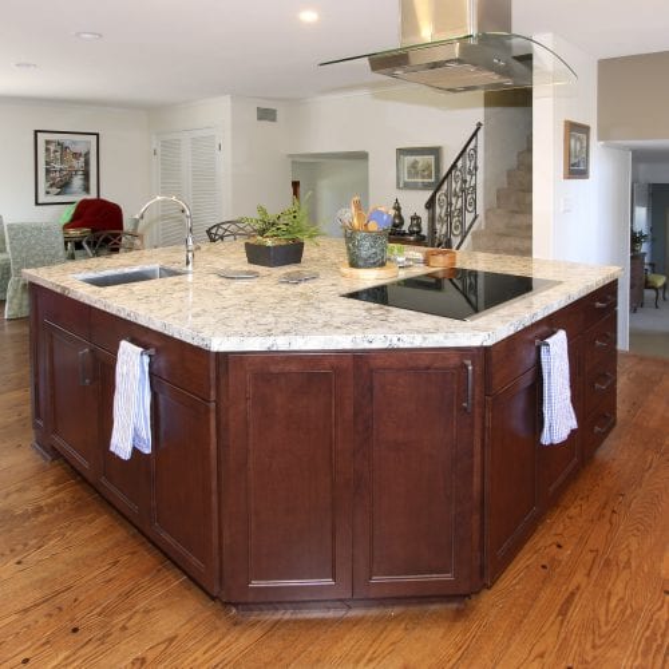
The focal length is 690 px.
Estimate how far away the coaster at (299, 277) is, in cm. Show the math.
Endpoints: (279, 278), (319, 274)
True span ≈ 16.8 cm
Span in the image = sqrt((319 - 279)^2 + (278 - 274)^2) = 40 px
Distance from the camera = focal length * true span / span in the image = 690 * 16.8 / 40 = 289.8 cm
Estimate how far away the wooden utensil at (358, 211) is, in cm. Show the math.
Endpoints: (358, 196), (359, 230)
True span ≈ 14.6 cm
Span in the image = sqrt((359 - 358)^2 + (230 - 196)^2) = 34 px
Distance from the camera = focal length * true span / span in the image = 690 * 14.6 / 34 = 296.3 cm
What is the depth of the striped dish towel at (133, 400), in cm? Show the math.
Endpoints: (128, 341), (127, 460)
True span ≈ 38.1 cm
Span in the image = sqrt((128 - 127)^2 + (460 - 341)^2) = 119 px
Distance from the camera = focal length * true span / span in the image = 690 * 38.1 / 119 = 220.9 cm
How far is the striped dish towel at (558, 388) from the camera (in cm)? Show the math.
Endpoints: (559, 329), (558, 443)
True span ≈ 38.7 cm
Span in the image = sqrt((559 - 558)^2 + (443 - 329)^2) = 114 px
Distance from the camera = focal length * true span / span in the image = 690 * 38.7 / 114 = 234.2 cm
